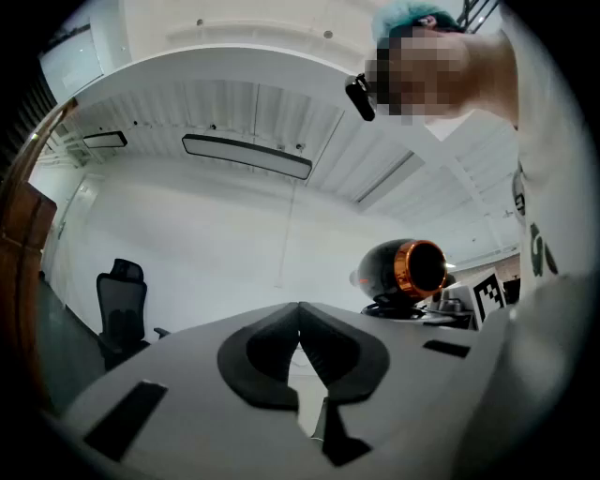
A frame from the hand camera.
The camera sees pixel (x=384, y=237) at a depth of 1982 mm.
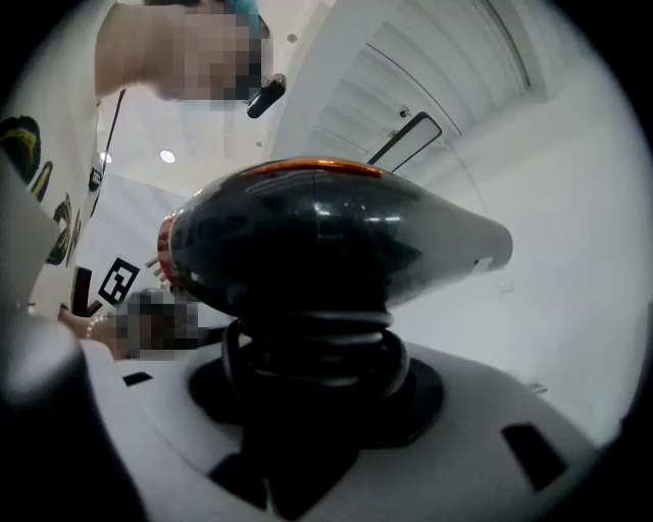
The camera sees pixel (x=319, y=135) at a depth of 1123 mm.
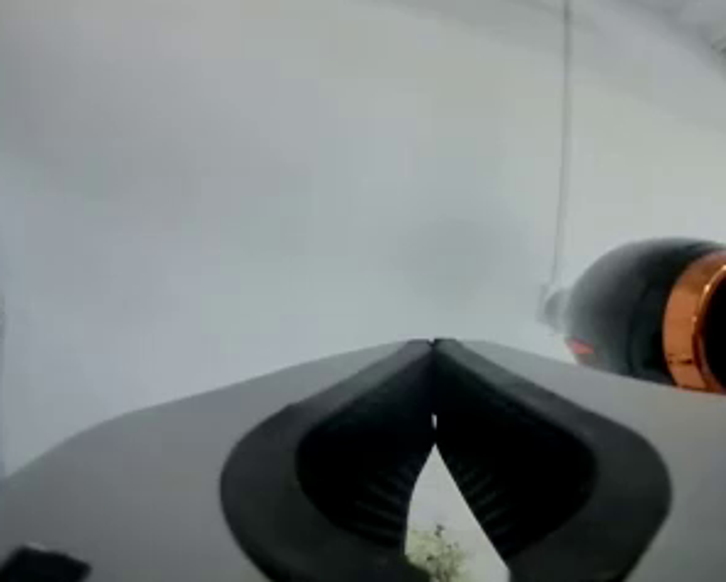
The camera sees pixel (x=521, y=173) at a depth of 904 mm.
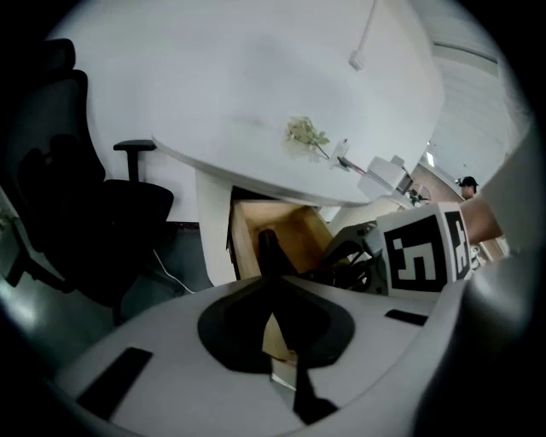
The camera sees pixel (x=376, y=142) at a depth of 776 mm.
